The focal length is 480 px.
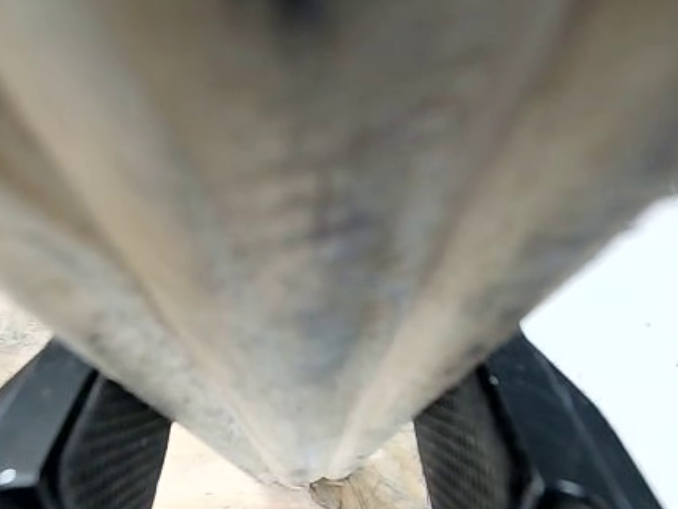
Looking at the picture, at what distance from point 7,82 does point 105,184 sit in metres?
0.012

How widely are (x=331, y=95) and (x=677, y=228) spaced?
0.291 metres

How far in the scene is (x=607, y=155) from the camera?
0.052 m

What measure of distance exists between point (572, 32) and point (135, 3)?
3.8 cm

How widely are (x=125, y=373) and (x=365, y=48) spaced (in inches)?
2.07

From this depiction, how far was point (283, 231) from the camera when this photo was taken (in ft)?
0.169

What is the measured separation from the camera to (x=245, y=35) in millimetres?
39

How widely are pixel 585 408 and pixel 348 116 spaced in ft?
0.164

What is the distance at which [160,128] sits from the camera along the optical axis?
0.044 m

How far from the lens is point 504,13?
41 millimetres

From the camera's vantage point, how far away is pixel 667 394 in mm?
216

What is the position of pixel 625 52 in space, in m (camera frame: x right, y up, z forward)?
(0.026, 0.018, 0.045)

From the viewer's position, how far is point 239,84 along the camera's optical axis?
1.64 inches

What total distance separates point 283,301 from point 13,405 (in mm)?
37

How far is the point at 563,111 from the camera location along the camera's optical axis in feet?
0.156

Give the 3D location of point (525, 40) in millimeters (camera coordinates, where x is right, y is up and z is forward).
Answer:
(16, 19, 43)

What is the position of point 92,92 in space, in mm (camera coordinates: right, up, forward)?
(-22, 15, 42)

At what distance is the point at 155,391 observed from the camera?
0.067m
